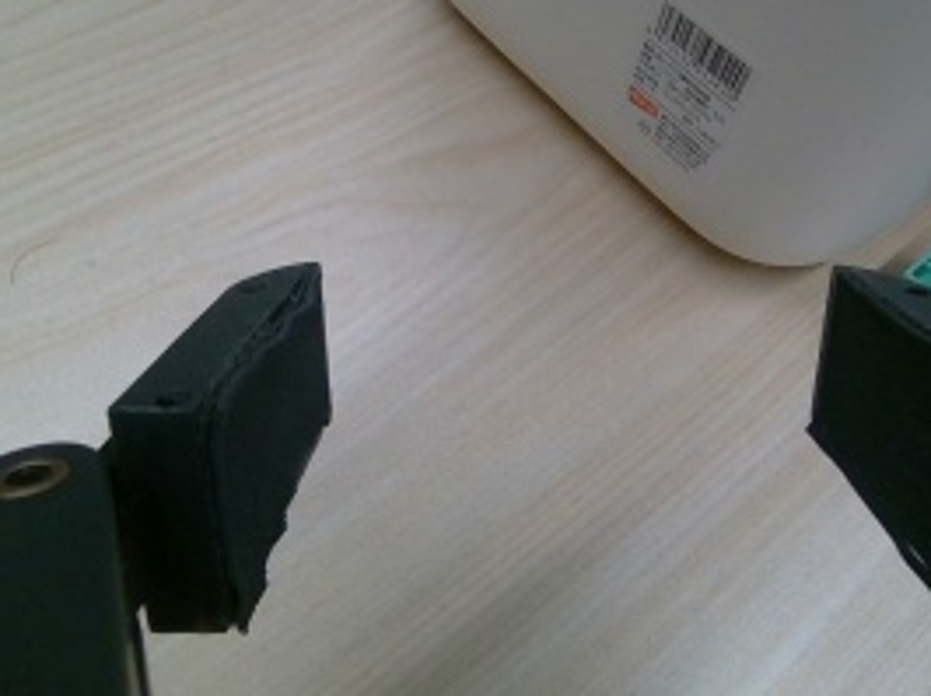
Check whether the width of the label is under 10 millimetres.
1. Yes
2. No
2
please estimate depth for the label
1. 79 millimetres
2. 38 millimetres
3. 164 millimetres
3
